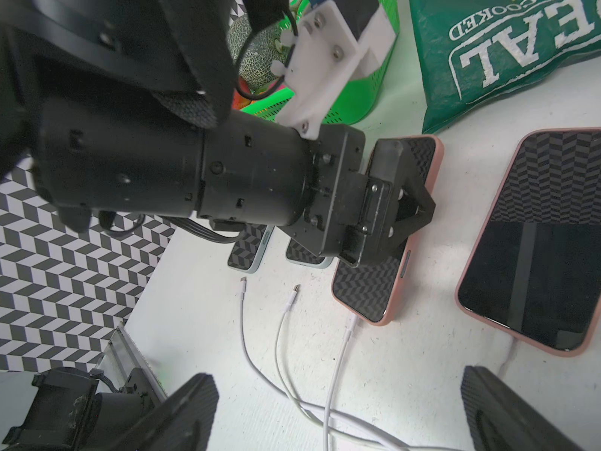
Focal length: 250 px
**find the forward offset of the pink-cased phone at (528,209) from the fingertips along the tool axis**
roughly 4 inches

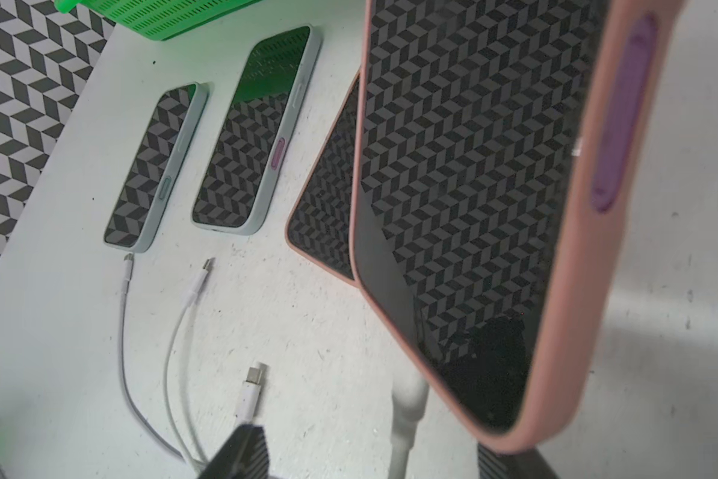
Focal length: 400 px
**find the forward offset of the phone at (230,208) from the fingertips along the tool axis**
roughly 7 inches

